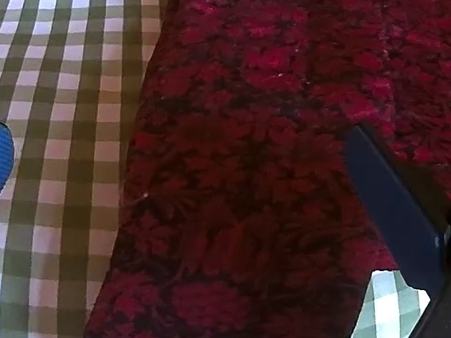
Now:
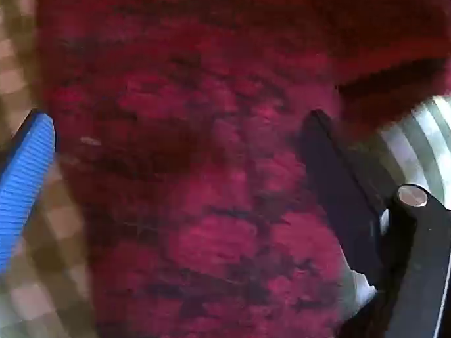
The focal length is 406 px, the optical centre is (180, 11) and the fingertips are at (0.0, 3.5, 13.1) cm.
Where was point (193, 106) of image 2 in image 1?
[247, 185]
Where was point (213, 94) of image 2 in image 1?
[270, 181]
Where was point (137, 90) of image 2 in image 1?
[204, 156]
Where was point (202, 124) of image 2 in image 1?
[249, 203]
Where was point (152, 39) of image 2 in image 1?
[235, 117]
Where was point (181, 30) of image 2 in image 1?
[264, 117]
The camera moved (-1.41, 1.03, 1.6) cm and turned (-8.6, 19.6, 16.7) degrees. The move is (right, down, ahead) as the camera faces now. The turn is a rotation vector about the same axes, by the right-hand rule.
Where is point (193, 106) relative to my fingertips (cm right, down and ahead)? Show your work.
Same point in image 1: (247, 185)
Lens distortion: too large to triangulate
Estimated depth ≈ 14.0 cm
Right of the camera = (x - centre x) × depth / focal length = (193 - 180) × 14.0 / 406 = 0.4 cm
Down from the camera = (y - centre y) × depth / focal length = (106 - 11) × 14.0 / 406 = 3.3 cm
From the fingertips = (right, down, depth) - fingertips = (0.4, 3.3, 14.0) - (0.0, 3.5, 13.1) = (0.4, -0.2, 0.9) cm
Would closing now pinch that exact spot? maybe
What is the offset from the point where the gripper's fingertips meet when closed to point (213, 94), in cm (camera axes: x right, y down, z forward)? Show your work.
Same point in image 1: (270, 181)
Lens distortion: too large to triangulate
Estimated depth ≈ 14.4 cm
Right of the camera = (x - centre x) × depth / focal length = (213 - 180) × 14.4 / 406 = 1.2 cm
Down from the camera = (y - centre y) × depth / focal length = (94 - 11) × 14.4 / 406 = 2.9 cm
From the fingertips = (right, down, depth) - fingertips = (1.2, 2.9, 14.4) - (0.0, 3.5, 13.1) = (1.2, -0.6, 1.3) cm
Would closing now pinch that exact spot? maybe
